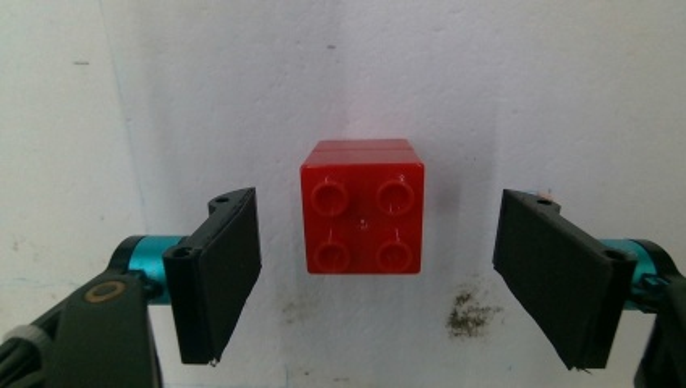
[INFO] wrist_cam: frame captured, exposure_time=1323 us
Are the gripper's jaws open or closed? The jaws are open, with a gap on each side of what's between them.
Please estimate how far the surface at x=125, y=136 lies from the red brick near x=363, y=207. 9.9 centimeters
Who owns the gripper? I can't tell who owns it from the photo.
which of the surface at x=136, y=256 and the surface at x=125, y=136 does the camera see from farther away the surface at x=125, y=136
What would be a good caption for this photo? A red toy brick with four studs sits on a marked white surface between two black fingers.
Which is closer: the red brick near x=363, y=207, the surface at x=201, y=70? the red brick near x=363, y=207
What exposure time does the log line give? 1323 us
